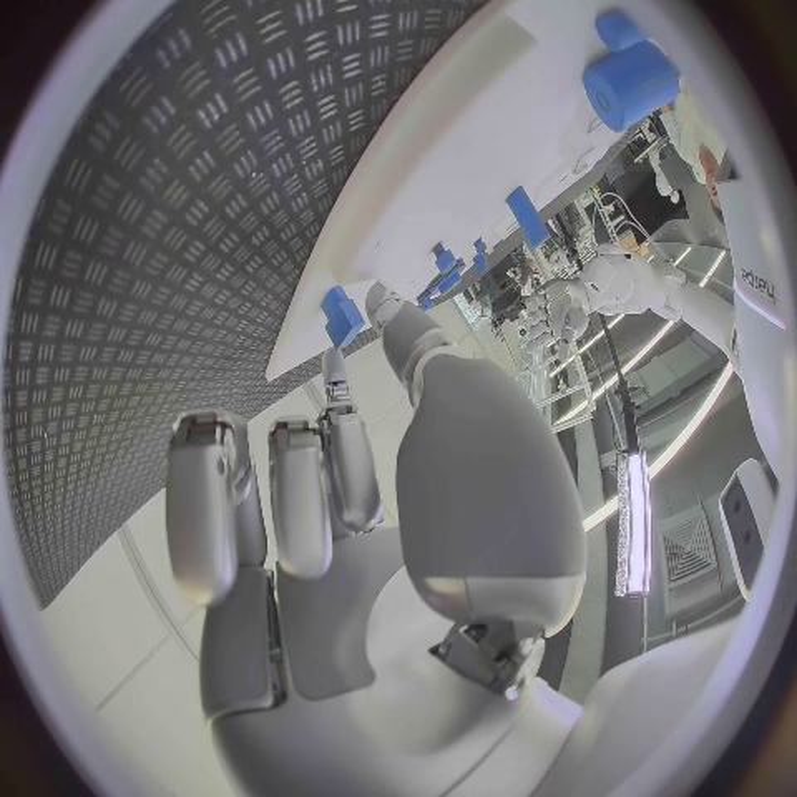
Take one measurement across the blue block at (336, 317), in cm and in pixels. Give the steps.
True span: about 1.9 cm
Endpoints: (326, 323), (355, 308)
Span in pixels = sqrt((355 - 326)^2 + (323 - 308)^2) = 33 px
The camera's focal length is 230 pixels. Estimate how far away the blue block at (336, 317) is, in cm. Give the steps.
Distance = focal length * true span / span in pixels = 230 * 1.9 / 33 = 13.2 cm
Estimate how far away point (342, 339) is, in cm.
12.9
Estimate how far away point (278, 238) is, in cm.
7.5
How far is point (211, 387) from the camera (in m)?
0.12
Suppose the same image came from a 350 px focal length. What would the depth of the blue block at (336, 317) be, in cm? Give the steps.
Distance = focal length * true span / span in pixels = 350 * 1.9 / 33 = 20.2 cm
